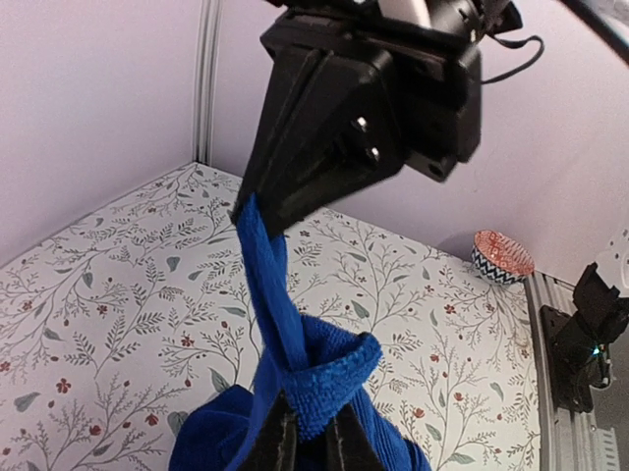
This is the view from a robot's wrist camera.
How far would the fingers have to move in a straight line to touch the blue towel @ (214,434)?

About 200 mm.

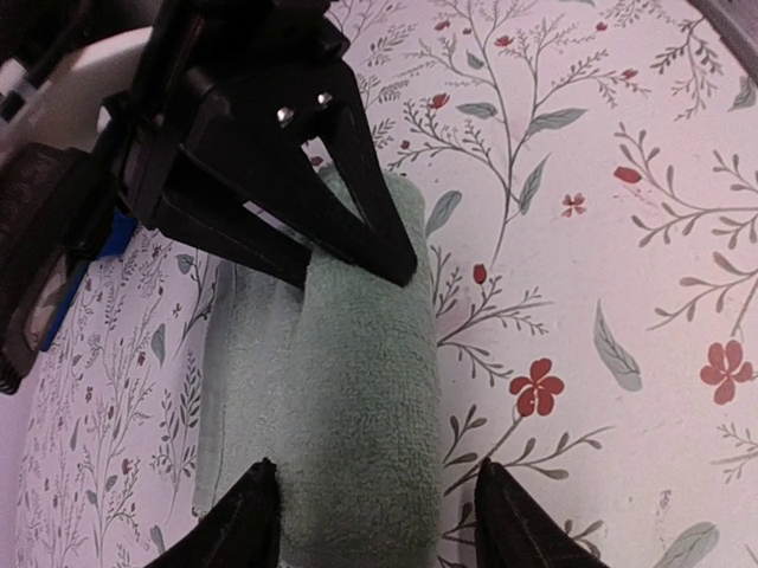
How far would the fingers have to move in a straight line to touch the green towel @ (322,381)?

About 30 mm.

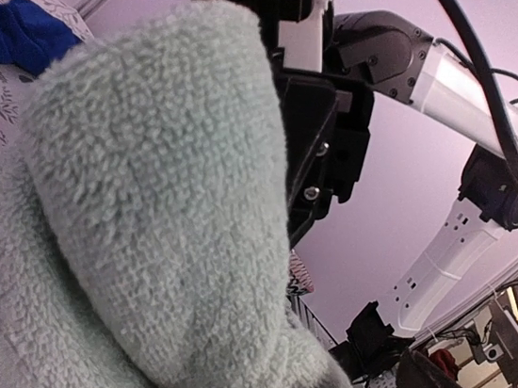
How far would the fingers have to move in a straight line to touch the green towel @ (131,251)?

About 72 mm.

